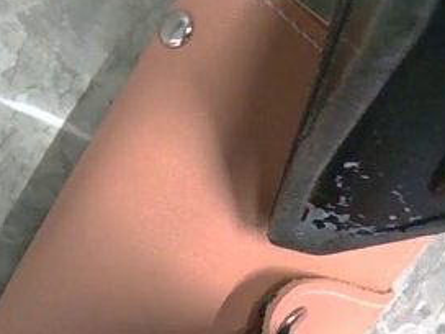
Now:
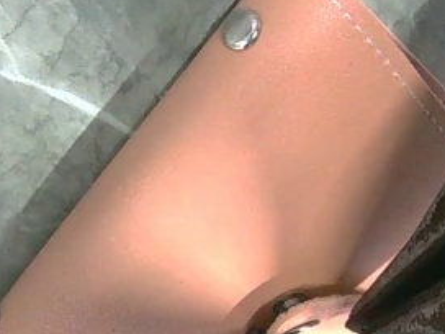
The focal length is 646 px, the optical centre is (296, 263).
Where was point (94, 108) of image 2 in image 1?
[55, 119]
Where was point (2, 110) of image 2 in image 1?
out of view
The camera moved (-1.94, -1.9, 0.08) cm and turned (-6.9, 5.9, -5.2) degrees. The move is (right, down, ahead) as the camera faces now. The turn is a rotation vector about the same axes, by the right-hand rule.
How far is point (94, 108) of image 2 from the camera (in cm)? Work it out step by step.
Match in image 1: (55, 119)
Lens distortion: small
With the camera's turn undone = (55, 119) rotated by (6.9, -5.9, 5.2) degrees = (-16, -1)
Disparity in x = -16 - 94 = -110 px
Pixels from centre = -16 - 296 = -312 px
Depth = (focal length · move right - pixels from centre · move ahead) / disparity = (646 · (-1.94) - (-312) · 0.08) / (-110) = (-1253.24 - (-24.96)) / (-110) = -1228.28 / (-110) = 11.2 cm
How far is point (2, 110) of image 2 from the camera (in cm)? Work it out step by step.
Match in image 1: out of view, so can't triangulate
Depth by eye ≈ 10.3 cm
